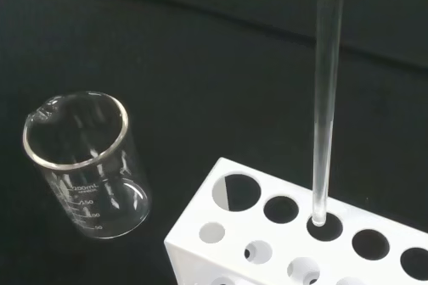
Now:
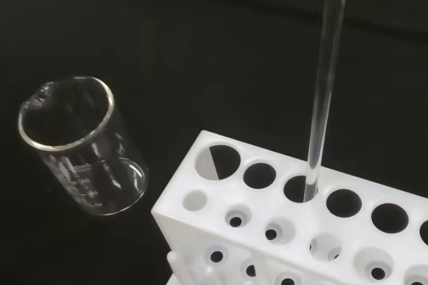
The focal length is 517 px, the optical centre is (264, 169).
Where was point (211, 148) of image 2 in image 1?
[227, 177]
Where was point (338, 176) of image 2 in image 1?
[362, 215]
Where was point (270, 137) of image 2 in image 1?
[281, 166]
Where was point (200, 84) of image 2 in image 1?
[209, 106]
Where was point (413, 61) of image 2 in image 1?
[427, 98]
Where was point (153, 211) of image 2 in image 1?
[166, 241]
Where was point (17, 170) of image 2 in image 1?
[11, 185]
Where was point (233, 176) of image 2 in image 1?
[253, 208]
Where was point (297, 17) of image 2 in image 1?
[310, 45]
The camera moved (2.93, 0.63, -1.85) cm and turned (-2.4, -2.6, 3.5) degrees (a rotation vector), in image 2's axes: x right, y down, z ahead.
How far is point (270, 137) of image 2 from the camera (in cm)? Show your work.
Same point in image 1: (281, 166)
Lens distortion: small
Without the rotation = (281, 166) rotated by (2.4, 2.6, -3.5) degrees = (304, 143)
Disparity in x = 304 − 270 = 34 px
Pixels from centre = 304 − 264 = 40 px
Depth = (focal length × move right − pixels from centre × move ahead) ÷ disparity = (517 × 2.93 − 40 × (-1.85)) ÷ 34 = (1514.81 − (-74)) ÷ 34 = 1588.81 ÷ 34 = 46.7 cm
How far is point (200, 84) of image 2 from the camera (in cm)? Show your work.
Same point in image 1: (209, 106)
Lens distortion: small
Without the rotation = (209, 106) rotated by (2.4, 2.6, -3.5) degrees = (228, 87)
Disparity in x = 228 − 200 = 28 px
Pixels from centre = 228 − 264 = -36 px
Depth = (focal length × move right − pixels from centre × move ahead) ÷ disparity = (517 × 2.93 − (-36) × (-1.85)) ÷ 28 = (1514.81 − 66.6) ÷ 28 = 1448.21 ÷ 28 = 51.7 cm
